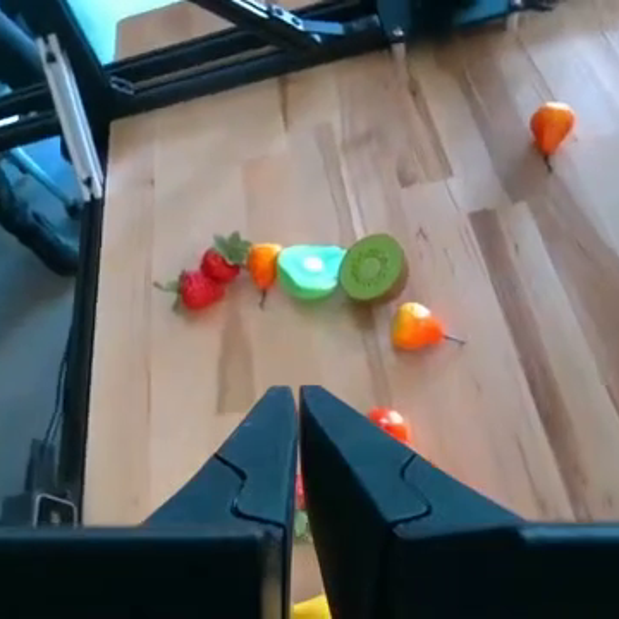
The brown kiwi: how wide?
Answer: 4.7 centimeters
